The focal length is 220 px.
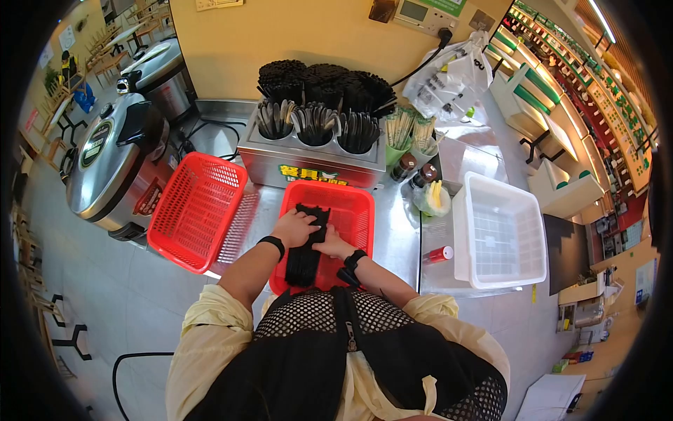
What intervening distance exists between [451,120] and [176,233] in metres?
1.03

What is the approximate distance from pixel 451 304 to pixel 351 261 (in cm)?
26.4

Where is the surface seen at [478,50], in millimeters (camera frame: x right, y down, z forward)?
(403, -425, 408)

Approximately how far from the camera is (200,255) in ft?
1.79

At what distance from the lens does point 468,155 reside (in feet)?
15.12

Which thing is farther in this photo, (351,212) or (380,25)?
(351,212)

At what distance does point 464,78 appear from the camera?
49.2 cm

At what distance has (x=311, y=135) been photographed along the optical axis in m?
0.59

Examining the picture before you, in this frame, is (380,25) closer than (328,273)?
Yes

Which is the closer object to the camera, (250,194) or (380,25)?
(380,25)

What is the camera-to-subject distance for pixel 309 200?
0.69m

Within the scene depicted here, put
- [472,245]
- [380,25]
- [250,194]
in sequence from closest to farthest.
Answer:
1. [380,25]
2. [472,245]
3. [250,194]

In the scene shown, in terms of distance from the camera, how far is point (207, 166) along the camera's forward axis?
0.63 m

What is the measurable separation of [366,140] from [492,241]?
741mm

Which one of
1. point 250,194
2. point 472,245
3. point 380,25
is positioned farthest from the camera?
point 250,194

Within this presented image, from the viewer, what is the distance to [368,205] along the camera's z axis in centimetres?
64.2

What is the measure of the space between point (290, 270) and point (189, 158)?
51.7cm

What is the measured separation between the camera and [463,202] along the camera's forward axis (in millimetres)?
679

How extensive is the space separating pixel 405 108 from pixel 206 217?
78.8cm

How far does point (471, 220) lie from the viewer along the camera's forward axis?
2.013 ft

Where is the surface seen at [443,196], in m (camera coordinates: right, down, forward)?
(0.391, -0.009, 0.741)

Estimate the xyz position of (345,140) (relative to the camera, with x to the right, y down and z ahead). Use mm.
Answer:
(20, -166, 606)

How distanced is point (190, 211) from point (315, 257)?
473 mm
